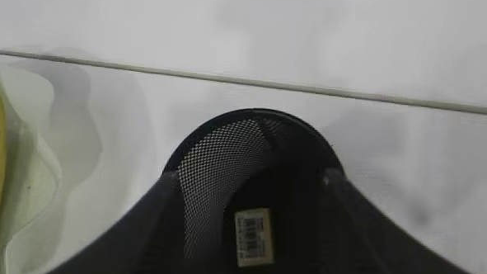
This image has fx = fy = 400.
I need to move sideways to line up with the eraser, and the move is 0.006 metres to the right.
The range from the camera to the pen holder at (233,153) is 0.221 metres.
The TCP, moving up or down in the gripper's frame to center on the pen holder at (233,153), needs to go 0.046 metres down.
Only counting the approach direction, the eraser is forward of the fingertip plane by 0.092 metres.
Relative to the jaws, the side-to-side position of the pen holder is 0.006 metres to the left.
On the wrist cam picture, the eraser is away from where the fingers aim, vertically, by 0.108 metres down.
